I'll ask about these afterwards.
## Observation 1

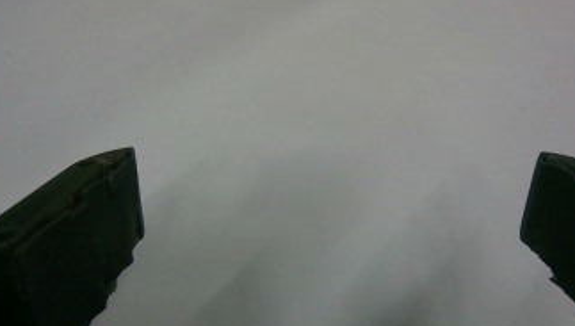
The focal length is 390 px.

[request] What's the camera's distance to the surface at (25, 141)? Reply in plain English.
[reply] Estimated at 146 mm.
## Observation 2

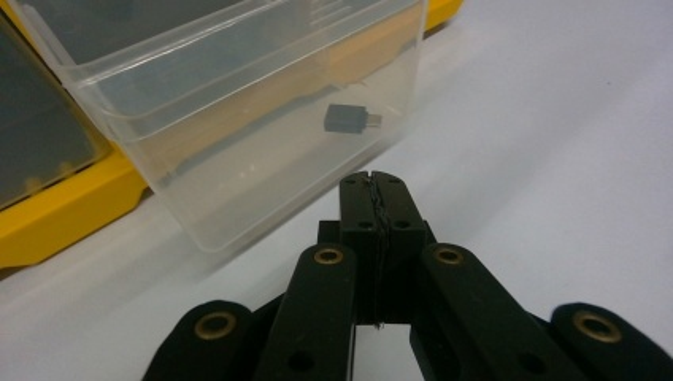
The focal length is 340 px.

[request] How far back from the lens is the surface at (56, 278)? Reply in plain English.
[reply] I'd say 152 mm.
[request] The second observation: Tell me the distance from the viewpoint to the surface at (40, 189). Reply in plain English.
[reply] The depth is 152 mm.
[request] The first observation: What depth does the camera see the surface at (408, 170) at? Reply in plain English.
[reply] About 146 mm.
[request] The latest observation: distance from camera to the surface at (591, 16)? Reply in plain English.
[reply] 265 mm from the camera.
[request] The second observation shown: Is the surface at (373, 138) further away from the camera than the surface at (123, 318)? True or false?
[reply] True.
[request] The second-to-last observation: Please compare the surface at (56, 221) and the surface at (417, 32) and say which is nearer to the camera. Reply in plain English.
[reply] the surface at (56, 221)
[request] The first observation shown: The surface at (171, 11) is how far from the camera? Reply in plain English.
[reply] Somewhere near 194 mm.
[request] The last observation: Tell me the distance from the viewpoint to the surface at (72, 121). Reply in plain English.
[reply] It's 145 mm away.
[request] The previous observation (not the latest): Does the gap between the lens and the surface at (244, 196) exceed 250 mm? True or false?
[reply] False.
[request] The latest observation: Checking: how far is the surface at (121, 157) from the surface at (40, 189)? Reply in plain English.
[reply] Approximately 35 mm.
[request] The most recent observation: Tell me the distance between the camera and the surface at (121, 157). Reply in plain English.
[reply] 163 mm from the camera.
